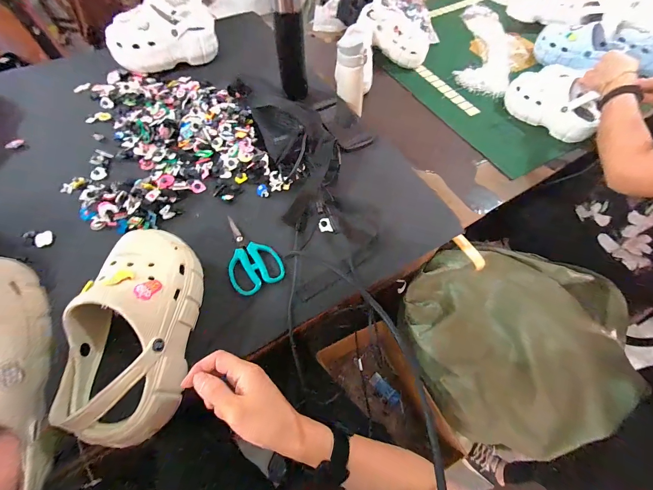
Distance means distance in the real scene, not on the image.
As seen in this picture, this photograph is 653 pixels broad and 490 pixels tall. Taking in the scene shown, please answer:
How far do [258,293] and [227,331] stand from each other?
0.070 meters

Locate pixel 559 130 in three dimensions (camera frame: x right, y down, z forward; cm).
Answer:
(62.1, -30.3, 76.3)

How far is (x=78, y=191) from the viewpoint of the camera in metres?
0.535

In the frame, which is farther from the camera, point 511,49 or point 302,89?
point 511,49

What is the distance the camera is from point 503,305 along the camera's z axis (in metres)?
0.708

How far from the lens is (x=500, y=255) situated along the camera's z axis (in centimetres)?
71.5

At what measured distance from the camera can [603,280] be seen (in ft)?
2.360

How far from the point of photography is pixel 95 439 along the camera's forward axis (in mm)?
302

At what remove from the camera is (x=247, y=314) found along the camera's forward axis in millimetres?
436

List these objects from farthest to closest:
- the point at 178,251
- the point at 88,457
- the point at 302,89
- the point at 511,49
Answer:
the point at 511,49, the point at 302,89, the point at 178,251, the point at 88,457

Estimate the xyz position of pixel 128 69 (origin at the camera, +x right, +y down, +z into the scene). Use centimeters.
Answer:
(-48.2, -42.7, 69.8)

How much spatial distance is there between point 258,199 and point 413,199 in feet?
0.988

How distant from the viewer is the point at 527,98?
78.5cm

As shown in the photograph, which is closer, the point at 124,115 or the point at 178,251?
the point at 178,251

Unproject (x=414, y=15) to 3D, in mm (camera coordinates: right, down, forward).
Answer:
(309, -803, 1007)

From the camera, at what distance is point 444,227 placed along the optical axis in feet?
1.827

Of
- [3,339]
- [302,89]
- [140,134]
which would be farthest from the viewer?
[302,89]

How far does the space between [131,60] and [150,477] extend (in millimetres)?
836

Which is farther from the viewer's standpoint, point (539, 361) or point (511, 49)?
point (511, 49)

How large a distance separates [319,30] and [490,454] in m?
1.545

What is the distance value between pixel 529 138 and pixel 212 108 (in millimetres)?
842

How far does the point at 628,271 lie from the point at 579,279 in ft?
0.536

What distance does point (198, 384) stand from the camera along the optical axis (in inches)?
11.24
